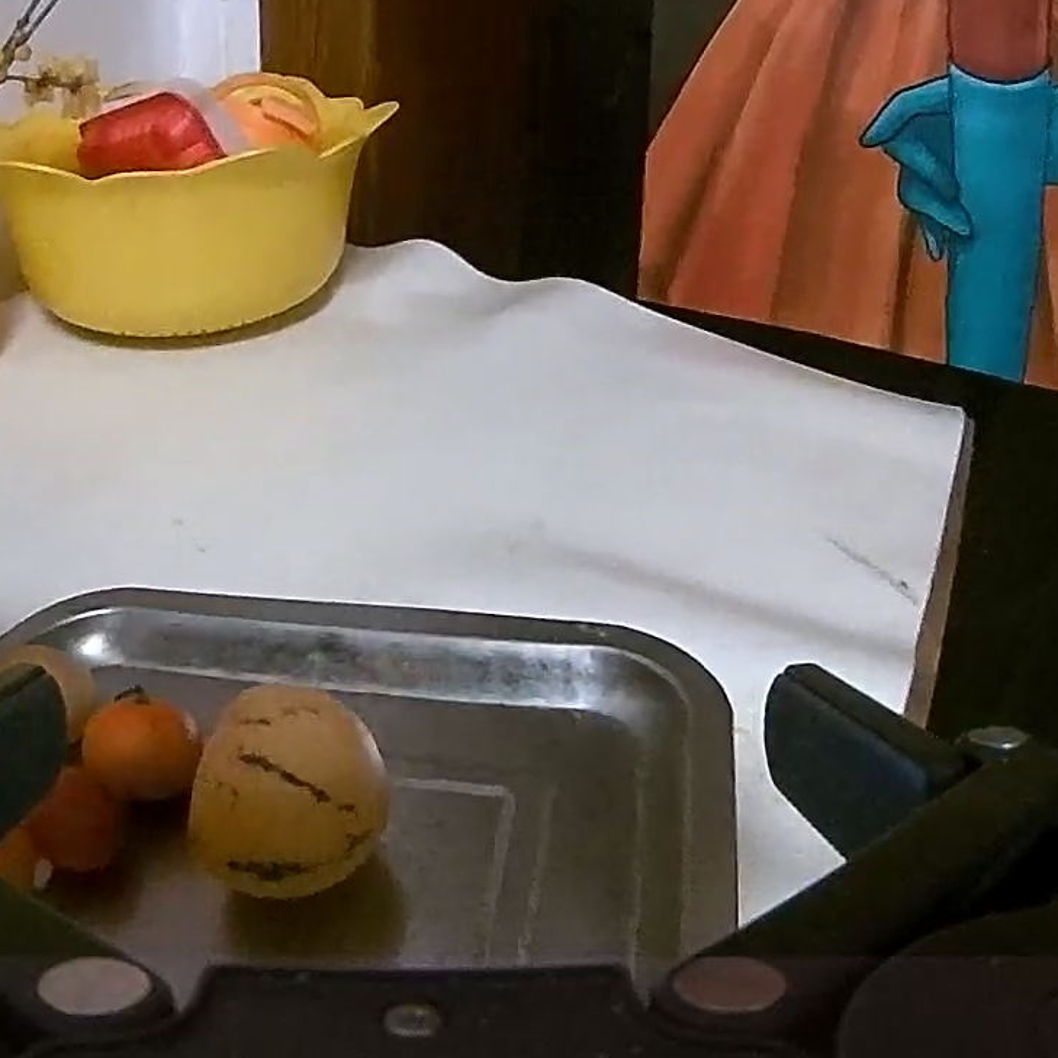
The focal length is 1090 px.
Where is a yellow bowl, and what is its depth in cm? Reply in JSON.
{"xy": [221, 247], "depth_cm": 47.1}
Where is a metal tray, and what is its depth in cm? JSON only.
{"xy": [559, 765], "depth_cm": 25.7}
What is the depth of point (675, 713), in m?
0.258
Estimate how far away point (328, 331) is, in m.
0.529
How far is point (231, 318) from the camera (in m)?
0.504
